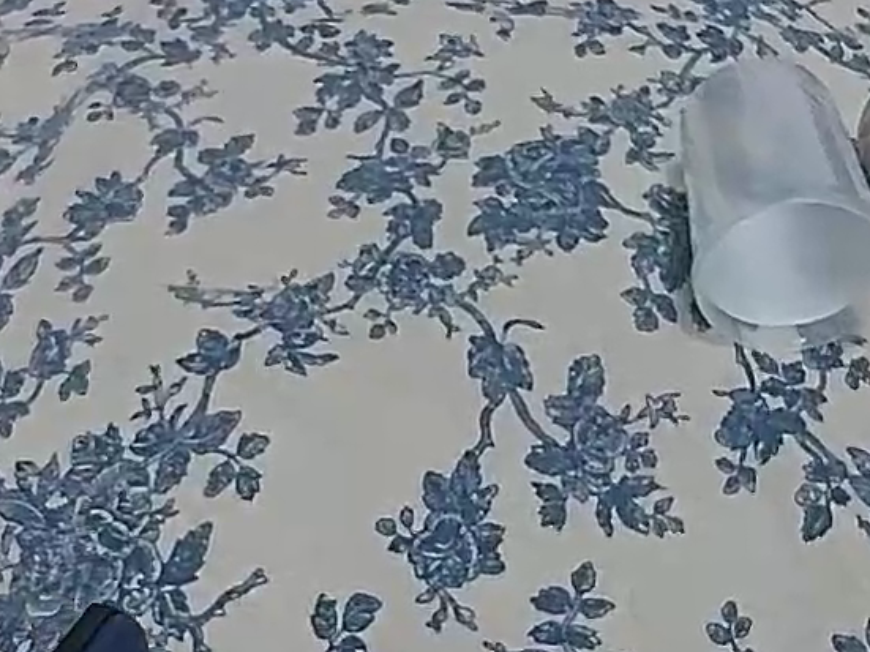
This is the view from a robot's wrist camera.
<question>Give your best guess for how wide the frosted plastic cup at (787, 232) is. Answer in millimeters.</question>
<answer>52 mm.</answer>
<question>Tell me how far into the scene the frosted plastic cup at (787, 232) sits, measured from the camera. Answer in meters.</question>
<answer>0.272 m.</answer>
